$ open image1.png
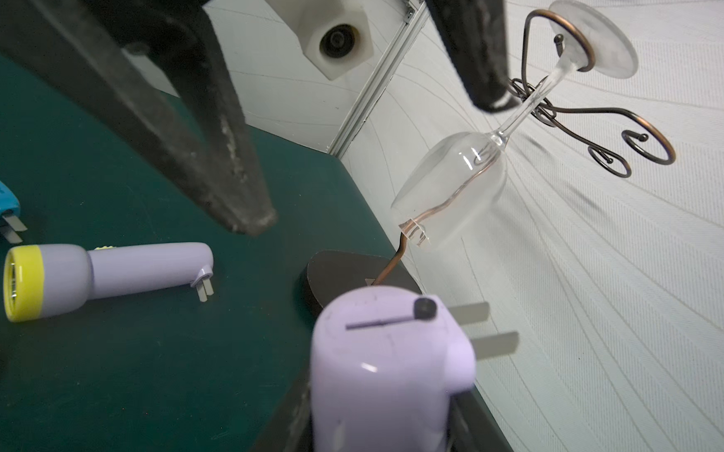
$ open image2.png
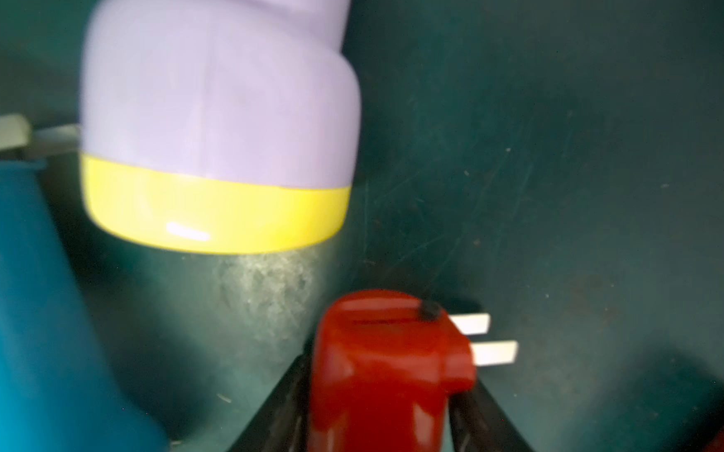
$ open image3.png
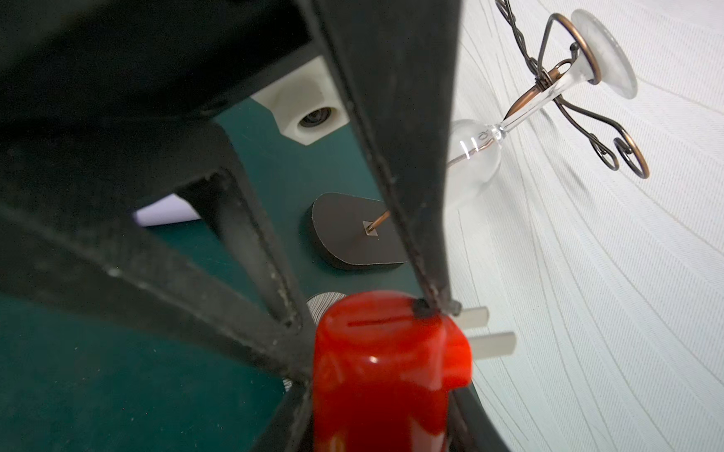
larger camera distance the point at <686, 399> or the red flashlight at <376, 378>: the point at <686, 399>
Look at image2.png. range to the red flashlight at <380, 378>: 6.7 cm
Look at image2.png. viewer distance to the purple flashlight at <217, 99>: 4.3 cm
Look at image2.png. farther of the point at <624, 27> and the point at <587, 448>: the point at <587, 448>
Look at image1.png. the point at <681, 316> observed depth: 30.1 cm
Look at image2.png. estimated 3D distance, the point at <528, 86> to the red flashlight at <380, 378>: 8.1 cm
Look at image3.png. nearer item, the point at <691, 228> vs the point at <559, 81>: the point at <559, 81>
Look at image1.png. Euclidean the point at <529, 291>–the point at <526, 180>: 15.9 cm
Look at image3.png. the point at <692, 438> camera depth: 31.5 cm
